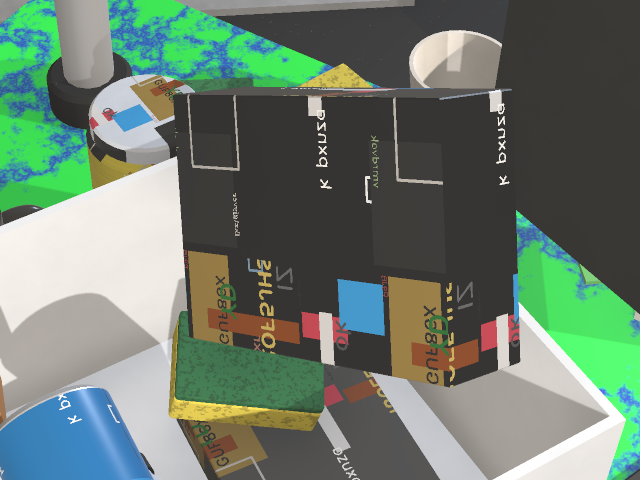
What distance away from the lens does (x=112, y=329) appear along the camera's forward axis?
3.182 ft

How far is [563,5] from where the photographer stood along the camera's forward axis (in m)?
0.838

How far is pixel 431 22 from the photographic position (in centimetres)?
275.8

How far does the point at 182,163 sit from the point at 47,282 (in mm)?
121

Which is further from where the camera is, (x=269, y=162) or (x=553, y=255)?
(x=553, y=255)

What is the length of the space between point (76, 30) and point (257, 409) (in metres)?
0.364

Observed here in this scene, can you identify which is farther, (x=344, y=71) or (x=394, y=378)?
(x=344, y=71)

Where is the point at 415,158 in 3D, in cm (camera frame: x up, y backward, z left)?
(4.2, -73.5, -4.9)

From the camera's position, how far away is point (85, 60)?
44.12 inches

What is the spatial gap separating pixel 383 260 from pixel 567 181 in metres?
0.201

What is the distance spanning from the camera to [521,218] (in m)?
1.109

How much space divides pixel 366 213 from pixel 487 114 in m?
0.083

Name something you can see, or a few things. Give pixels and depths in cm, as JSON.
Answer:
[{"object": "sponge", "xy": [242, 384], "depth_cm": 89.9}]

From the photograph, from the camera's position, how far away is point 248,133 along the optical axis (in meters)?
0.820

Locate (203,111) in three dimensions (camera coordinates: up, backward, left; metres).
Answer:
(0.076, -0.844, 0.069)

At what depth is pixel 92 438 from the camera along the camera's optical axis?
776 millimetres

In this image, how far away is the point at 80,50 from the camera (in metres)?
1.113

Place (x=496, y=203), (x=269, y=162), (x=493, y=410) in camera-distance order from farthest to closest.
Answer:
(x=493, y=410), (x=269, y=162), (x=496, y=203)
